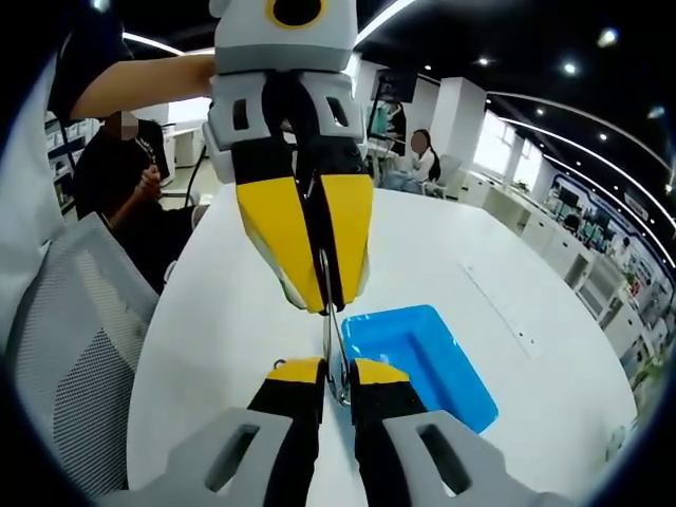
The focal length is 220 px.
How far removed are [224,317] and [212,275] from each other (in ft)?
0.293

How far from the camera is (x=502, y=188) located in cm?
249.2

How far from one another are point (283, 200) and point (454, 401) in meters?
0.270

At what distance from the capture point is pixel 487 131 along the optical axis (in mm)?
3534

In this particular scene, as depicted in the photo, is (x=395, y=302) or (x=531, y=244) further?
(x=531, y=244)

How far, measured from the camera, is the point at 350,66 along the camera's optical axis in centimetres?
302.8

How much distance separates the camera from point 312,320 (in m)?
0.279

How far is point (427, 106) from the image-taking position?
352.6 cm

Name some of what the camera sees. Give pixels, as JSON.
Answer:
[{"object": "thin metal tweezers", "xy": [329, 318]}]

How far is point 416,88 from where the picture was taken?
10.871 ft

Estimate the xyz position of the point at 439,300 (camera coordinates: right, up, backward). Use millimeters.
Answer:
(171, -72, -353)

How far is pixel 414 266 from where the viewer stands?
1.389 ft

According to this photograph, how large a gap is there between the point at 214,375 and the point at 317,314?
0.503ft

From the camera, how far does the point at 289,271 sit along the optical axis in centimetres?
6.9

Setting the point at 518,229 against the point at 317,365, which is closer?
the point at 317,365

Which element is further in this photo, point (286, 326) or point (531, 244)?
point (531, 244)

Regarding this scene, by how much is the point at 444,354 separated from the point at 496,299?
25.9 centimetres

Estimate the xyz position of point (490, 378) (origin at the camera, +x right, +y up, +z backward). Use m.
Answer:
(0.213, -0.170, -0.229)
